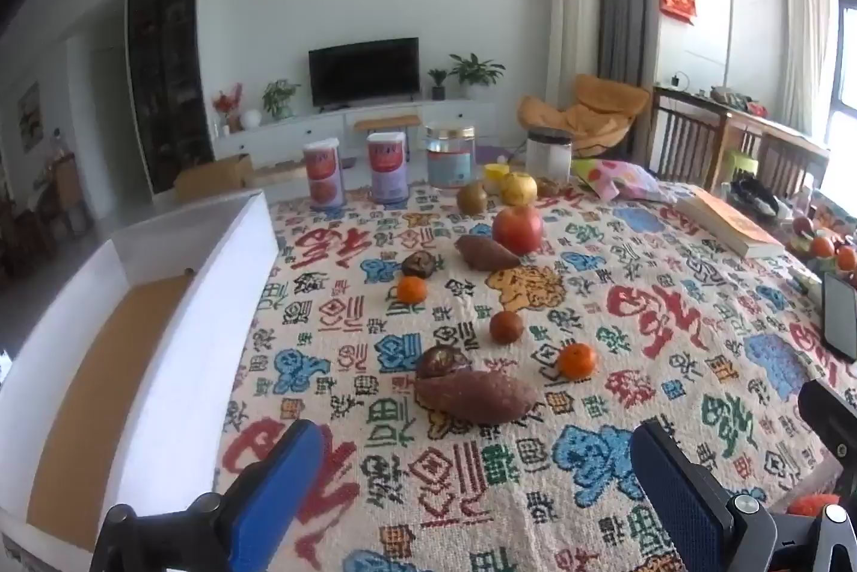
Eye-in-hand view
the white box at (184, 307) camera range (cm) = 23.2
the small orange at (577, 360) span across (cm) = 3.7
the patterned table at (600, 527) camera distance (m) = 0.213
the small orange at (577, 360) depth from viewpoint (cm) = 30.9
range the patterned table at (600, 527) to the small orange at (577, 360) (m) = 0.143
